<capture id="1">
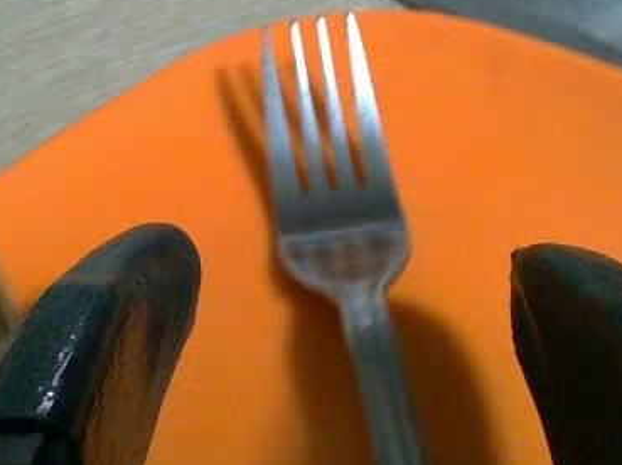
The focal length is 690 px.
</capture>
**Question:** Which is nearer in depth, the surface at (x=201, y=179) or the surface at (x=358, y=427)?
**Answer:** The surface at (x=358, y=427)

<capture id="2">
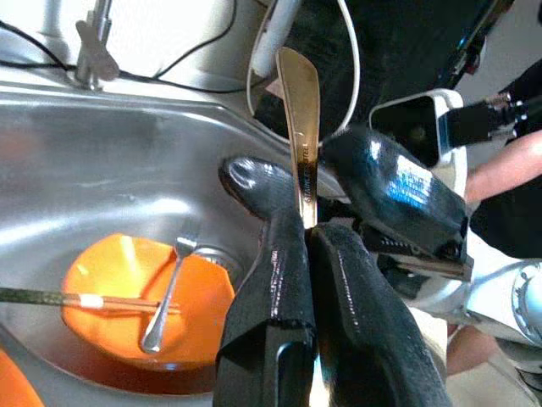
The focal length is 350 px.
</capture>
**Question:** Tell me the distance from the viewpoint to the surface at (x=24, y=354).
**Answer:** 15.7 cm

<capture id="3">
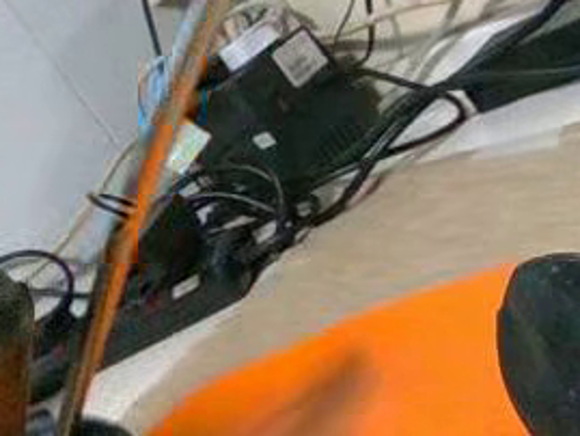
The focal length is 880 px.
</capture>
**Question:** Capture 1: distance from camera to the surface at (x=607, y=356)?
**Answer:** 7.6 cm

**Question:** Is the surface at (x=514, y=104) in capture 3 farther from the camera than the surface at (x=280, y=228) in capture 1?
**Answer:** Yes

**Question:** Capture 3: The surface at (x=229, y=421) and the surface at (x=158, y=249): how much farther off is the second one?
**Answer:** 23.0 cm

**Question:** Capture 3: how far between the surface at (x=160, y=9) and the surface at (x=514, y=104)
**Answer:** 46.9 cm

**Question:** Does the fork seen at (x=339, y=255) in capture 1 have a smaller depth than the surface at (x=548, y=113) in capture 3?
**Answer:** Yes

